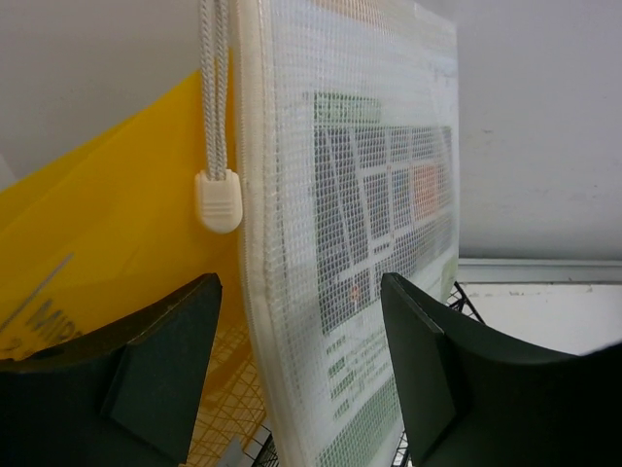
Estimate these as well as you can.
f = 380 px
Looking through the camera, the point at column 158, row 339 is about 9.2 centimeters away.
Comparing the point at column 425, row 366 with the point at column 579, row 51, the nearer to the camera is the point at column 425, row 366.
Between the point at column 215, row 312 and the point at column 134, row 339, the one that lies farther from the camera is the point at column 215, row 312.
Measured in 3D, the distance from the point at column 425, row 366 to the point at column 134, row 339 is 6.8 centimeters.
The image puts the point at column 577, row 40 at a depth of 30.8 centimeters.
